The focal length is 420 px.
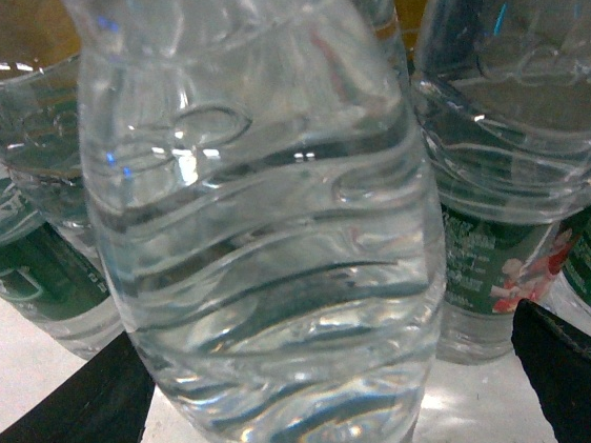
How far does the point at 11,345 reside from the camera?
0.263 m

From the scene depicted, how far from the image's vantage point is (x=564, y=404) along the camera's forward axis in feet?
0.269

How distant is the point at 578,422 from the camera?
7.8 centimetres

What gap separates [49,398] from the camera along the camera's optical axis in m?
0.071

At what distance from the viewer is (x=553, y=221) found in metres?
0.119

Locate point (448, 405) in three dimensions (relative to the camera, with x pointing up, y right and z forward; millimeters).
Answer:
(-85, 71, 192)

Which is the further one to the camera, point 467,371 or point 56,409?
point 467,371

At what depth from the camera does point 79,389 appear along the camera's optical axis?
0.240 ft

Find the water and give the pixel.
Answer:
(264, 237)

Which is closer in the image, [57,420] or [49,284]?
[57,420]

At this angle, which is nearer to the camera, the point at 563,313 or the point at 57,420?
the point at 57,420

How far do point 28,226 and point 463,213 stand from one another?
15.1 centimetres

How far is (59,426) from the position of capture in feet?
0.215

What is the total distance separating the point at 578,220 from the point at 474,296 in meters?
0.042

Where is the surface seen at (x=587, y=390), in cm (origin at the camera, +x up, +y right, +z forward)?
(-3.1, 5.3, 7.6)

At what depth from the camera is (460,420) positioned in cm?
18.8

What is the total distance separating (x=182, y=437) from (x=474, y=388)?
142 millimetres

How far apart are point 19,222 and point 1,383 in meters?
0.154
